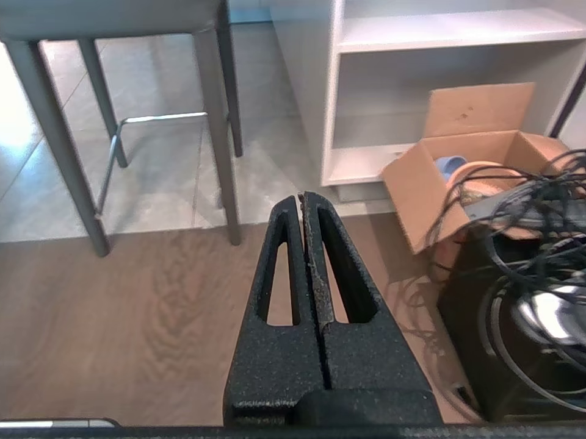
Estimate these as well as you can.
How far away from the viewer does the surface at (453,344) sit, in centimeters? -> 84 centimeters
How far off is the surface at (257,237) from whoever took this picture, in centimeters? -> 107 centimeters
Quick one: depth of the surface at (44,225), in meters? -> 1.10 meters
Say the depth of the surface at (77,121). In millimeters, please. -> 1558 millimeters
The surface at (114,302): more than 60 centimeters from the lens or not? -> yes
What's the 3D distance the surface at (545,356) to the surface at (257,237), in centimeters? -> 69 centimeters
